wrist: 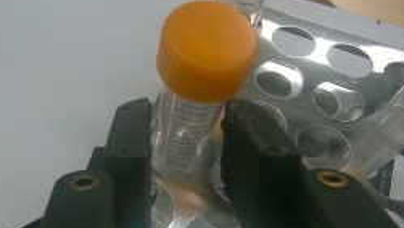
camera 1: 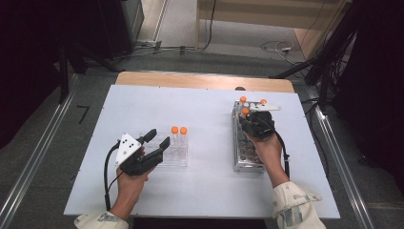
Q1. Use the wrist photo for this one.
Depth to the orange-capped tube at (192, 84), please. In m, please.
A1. 0.073

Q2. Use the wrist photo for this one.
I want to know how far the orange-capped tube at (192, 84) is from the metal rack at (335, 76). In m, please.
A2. 0.094

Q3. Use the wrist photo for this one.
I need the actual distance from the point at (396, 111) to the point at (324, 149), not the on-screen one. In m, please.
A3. 0.028

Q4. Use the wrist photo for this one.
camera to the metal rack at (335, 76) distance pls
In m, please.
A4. 0.148

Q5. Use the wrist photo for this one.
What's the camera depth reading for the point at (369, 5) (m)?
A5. 0.327

